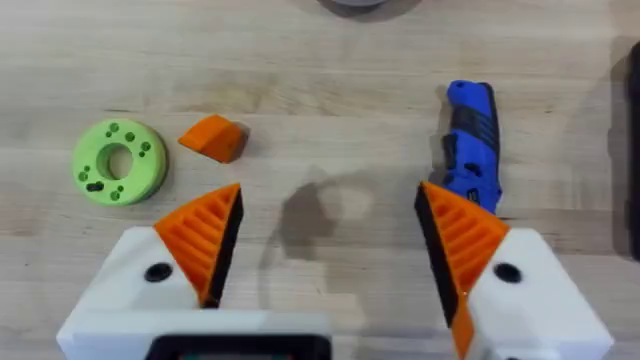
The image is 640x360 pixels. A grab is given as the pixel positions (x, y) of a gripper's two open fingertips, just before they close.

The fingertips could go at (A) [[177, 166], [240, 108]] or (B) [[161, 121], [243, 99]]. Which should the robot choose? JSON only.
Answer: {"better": "A", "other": "misses"}

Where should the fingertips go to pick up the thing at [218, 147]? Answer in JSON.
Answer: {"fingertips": [[184, 167], [234, 108]]}

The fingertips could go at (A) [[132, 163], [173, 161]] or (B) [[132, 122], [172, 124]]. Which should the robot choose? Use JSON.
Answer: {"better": "A", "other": "finger_hits_object"}

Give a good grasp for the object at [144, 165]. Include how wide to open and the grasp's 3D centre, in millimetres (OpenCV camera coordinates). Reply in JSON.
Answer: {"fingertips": [[123, 163], [130, 112]], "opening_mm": 55, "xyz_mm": [-207, -39, 383]}

